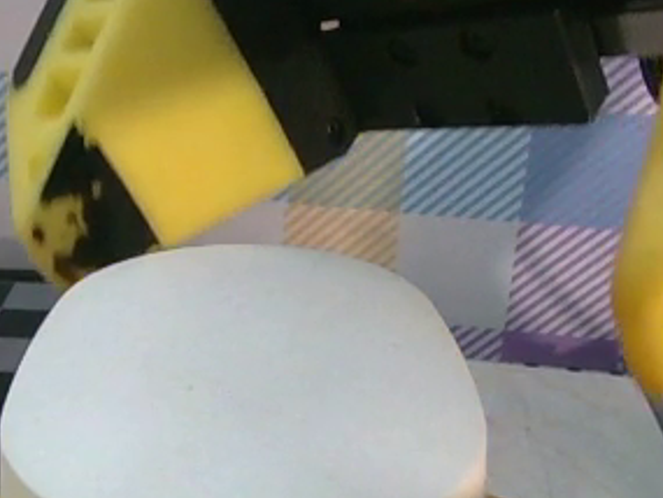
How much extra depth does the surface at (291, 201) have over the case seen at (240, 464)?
0.640 metres
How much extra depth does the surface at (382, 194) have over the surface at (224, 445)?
0.633 metres
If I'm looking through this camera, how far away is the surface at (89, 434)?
0.066 metres
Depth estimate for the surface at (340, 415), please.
0.068 metres
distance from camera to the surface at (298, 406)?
0.069 metres
